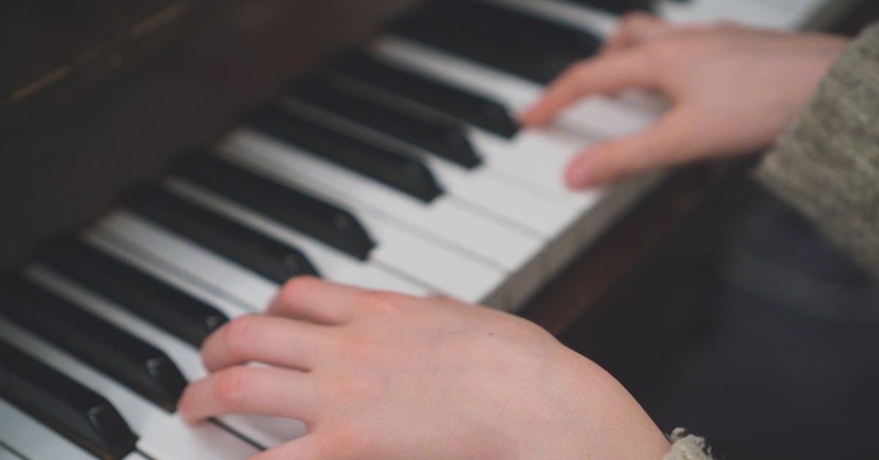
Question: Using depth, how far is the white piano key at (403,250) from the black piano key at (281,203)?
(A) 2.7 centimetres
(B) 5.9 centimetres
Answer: B

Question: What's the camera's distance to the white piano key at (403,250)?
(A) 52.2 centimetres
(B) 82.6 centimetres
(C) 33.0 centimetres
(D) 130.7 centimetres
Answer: A

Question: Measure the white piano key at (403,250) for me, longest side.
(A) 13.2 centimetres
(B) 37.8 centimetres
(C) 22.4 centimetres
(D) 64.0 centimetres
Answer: A

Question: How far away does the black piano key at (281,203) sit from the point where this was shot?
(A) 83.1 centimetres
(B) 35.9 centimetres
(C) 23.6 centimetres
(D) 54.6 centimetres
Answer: D

